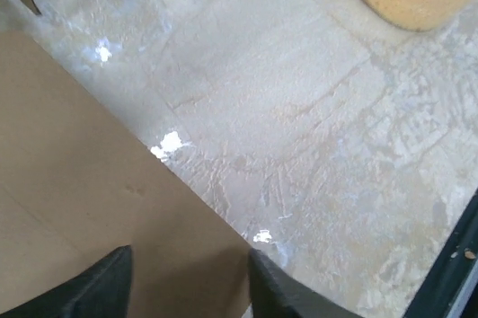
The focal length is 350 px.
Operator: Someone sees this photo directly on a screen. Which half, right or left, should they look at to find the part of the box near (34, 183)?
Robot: left
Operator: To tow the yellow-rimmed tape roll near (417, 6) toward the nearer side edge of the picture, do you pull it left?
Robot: no
